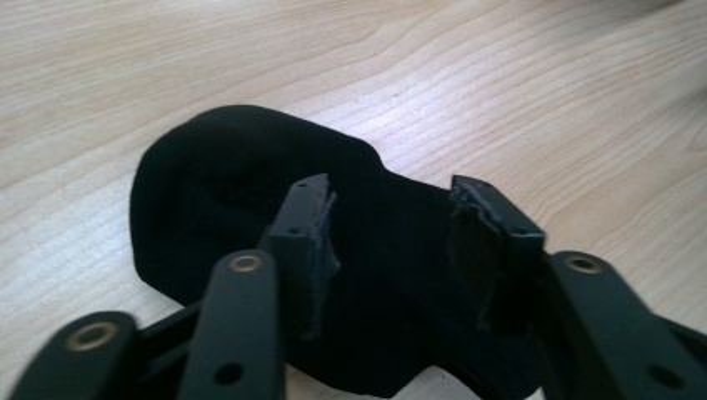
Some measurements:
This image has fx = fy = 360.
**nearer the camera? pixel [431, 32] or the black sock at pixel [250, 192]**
The black sock at pixel [250, 192].

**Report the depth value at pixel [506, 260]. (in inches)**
Approx. 2.9 in.

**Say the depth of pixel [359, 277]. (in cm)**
Approx. 12.9 cm.

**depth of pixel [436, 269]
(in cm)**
Approx. 13.8 cm.

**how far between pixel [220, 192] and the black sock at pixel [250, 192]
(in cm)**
Approx. 1.0 cm.

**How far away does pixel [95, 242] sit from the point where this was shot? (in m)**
Approx. 0.127 m.

